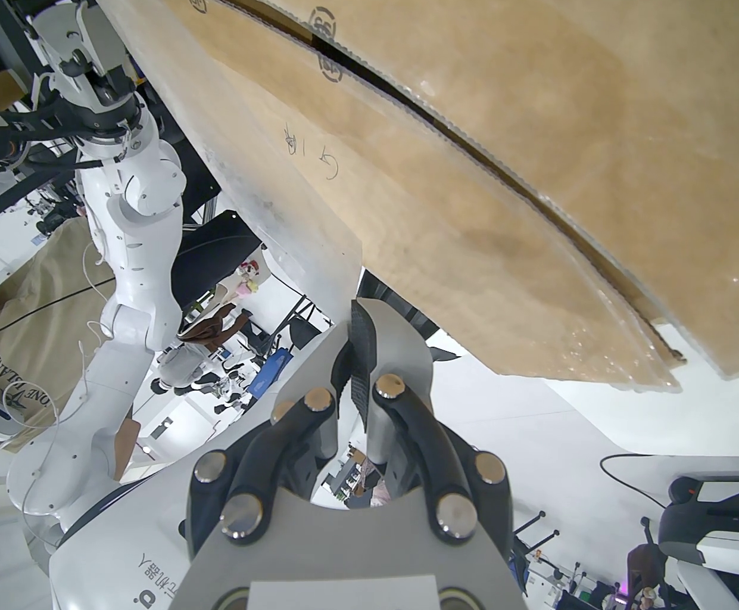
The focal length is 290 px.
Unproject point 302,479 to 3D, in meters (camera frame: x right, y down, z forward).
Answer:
(-0.018, 0.047, 0.075)

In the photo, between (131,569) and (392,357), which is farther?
(131,569)

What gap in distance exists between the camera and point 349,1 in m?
0.065

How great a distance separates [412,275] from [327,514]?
128mm

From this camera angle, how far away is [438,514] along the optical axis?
2.16 inches

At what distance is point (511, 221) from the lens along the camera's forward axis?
9.5 cm

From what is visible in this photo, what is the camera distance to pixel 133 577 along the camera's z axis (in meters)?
0.287

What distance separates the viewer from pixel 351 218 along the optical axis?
0.531ft

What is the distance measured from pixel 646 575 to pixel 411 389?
255.3 cm

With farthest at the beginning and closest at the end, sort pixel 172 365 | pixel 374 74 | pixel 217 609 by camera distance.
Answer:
pixel 172 365 → pixel 374 74 → pixel 217 609

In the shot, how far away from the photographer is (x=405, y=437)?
0.236 feet

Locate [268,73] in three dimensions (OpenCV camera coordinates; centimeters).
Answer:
(-4.1, -9.4, 11.0)

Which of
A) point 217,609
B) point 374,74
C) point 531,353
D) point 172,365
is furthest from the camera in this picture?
point 172,365

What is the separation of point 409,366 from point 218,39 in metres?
0.152

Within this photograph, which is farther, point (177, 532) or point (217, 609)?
point (177, 532)

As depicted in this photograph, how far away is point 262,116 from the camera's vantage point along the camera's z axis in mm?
138

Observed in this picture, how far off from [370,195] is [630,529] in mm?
3072

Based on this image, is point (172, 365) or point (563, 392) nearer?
point (563, 392)

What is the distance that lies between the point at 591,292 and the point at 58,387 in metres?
0.988

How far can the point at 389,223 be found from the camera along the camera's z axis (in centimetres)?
14.2

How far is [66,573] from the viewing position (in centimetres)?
27.8

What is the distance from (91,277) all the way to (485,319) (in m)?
0.865

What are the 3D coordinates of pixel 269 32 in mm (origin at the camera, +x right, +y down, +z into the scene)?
(-35, -95, 93)
